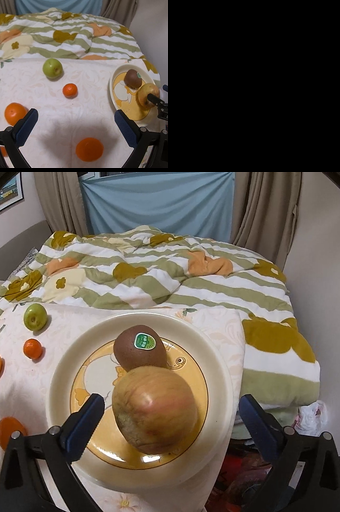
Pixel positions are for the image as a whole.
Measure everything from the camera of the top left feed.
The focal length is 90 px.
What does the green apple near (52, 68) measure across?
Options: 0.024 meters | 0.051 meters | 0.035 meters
0.051 meters
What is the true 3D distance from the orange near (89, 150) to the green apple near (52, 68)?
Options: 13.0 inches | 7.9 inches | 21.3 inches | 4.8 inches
7.9 inches
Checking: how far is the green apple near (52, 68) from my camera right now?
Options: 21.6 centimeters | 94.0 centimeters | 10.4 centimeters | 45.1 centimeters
21.6 centimeters
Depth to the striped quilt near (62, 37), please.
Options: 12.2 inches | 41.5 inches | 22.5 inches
22.5 inches
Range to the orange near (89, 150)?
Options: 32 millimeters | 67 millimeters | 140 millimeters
140 millimeters
